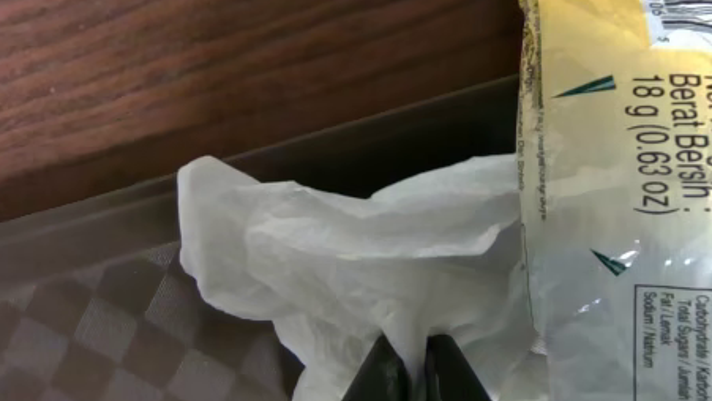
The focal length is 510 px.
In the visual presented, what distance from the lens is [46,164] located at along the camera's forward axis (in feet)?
0.410

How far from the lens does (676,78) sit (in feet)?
0.222

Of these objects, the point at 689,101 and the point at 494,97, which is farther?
the point at 494,97

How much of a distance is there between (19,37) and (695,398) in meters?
0.147

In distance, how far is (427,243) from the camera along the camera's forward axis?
9.4 centimetres

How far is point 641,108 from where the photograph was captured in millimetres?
67

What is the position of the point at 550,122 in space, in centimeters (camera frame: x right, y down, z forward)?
(2.8, -1.1, 7.1)

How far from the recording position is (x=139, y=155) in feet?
0.398

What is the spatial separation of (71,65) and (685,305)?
5.09 inches

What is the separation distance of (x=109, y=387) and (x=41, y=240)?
0.036 meters

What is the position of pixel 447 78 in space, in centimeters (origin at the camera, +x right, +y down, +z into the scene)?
(2.0, -2.7, 10.9)

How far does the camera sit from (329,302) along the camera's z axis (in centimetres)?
9.8

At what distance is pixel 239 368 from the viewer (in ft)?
0.395

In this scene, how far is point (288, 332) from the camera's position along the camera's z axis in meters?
0.110

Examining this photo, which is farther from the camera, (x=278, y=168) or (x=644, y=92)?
(x=278, y=168)

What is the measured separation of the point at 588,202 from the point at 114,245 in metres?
0.101

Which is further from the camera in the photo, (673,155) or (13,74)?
(13,74)

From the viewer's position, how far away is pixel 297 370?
11.8 cm

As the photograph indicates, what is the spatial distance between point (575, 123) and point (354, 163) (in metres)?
0.054

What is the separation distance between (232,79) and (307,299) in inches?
2.03

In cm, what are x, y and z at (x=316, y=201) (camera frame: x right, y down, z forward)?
(-0.7, 0.0, 9.8)
